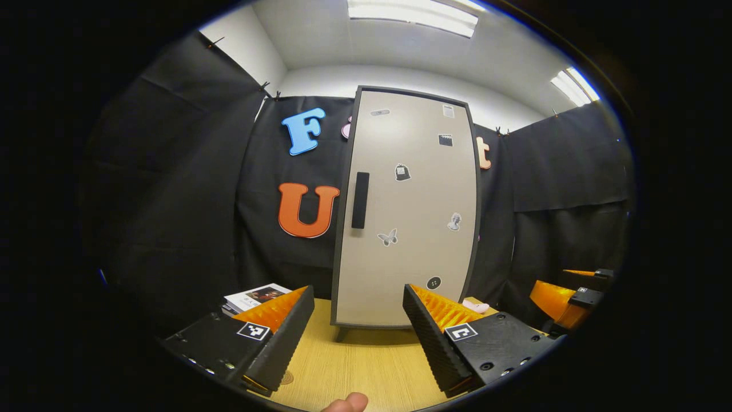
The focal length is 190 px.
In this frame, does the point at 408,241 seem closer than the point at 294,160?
Yes

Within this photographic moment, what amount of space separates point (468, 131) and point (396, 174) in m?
0.293

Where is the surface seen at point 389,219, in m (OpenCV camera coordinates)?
(0.060, 0.032, 0.425)

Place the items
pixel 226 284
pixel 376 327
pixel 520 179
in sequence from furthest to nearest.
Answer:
pixel 520 179 → pixel 226 284 → pixel 376 327

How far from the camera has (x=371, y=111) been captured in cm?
45.6

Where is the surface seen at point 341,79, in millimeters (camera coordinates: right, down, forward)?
(-174, -1087, 1050)

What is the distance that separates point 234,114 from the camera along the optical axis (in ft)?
2.198

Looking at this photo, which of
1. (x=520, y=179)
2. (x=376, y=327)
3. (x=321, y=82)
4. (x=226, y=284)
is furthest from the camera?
(x=321, y=82)

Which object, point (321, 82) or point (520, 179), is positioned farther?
point (321, 82)

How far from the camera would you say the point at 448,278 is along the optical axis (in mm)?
409

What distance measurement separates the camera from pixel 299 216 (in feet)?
2.758

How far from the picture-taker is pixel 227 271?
0.665 meters

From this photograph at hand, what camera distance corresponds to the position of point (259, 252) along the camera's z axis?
0.780m

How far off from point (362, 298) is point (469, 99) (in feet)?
5.443

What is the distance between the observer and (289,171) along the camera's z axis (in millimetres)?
893

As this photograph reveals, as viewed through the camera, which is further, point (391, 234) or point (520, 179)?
point (520, 179)

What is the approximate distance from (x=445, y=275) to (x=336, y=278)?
0.906 ft

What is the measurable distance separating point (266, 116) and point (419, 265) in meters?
1.198

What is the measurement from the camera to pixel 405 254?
41.6 centimetres

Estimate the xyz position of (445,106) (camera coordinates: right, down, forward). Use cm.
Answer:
(26.3, -37.1, 46.3)

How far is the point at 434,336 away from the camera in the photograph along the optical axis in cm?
7.1

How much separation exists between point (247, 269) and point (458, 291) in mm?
935

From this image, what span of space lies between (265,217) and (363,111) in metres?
0.704
